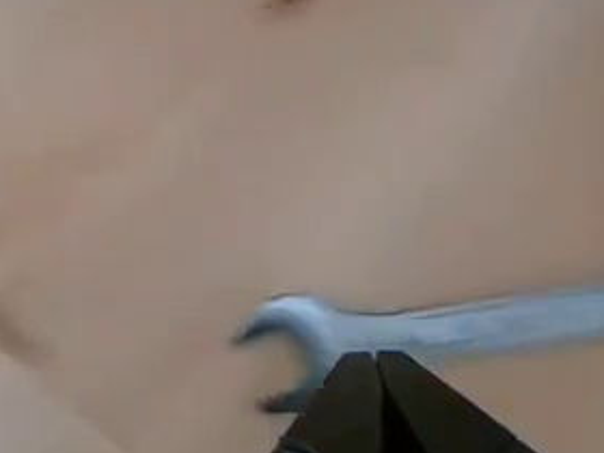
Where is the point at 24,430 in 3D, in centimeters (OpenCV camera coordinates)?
(-5.4, 4.0, 13.5)

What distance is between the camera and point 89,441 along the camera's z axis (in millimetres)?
136

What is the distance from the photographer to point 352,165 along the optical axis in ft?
0.496

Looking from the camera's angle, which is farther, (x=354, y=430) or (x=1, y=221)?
(x=1, y=221)

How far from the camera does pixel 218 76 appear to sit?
0.152 meters

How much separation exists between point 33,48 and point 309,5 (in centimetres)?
6.0

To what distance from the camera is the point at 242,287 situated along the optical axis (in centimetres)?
14.4

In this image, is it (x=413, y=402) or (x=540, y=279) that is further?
(x=540, y=279)

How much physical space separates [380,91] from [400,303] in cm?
4.6

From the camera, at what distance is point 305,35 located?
0.156 meters

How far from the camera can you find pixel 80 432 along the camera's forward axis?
0.136m

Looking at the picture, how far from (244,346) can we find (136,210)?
0.117 feet

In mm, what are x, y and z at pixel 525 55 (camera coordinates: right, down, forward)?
(51, -39, 160)

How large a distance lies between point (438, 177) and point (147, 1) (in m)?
0.074

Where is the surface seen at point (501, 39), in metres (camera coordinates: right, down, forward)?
(0.045, -0.042, 0.160)

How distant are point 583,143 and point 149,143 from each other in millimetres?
96

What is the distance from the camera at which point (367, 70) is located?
156 mm

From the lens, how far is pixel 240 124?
15.0cm

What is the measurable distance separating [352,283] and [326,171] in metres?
0.025

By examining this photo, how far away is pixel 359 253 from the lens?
0.485 feet

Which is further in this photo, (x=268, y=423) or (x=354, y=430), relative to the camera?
(x=268, y=423)
